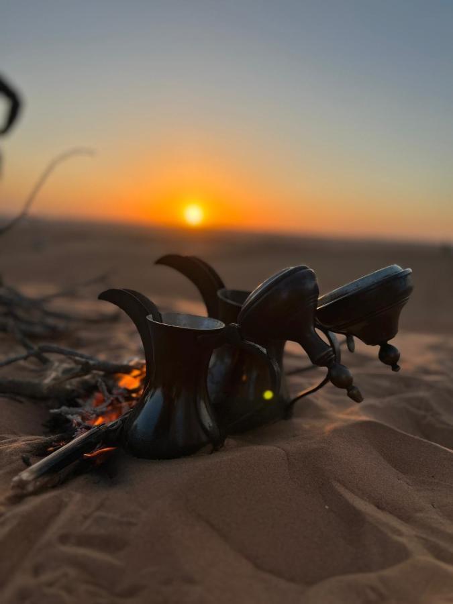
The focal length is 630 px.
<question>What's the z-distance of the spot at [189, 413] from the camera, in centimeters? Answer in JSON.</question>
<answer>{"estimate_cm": 77.0}</answer>
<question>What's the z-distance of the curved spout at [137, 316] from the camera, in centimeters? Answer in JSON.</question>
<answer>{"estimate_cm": 78.9}</answer>
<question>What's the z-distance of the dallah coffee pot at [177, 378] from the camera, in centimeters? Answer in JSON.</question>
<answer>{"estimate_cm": 76.5}</answer>
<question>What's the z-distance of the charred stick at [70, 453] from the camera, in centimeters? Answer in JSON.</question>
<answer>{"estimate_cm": 73.7}</answer>
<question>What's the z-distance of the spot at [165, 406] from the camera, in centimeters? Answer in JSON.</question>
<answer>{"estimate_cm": 76.6}</answer>
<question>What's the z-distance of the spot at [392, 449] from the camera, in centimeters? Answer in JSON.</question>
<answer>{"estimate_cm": 89.8}</answer>
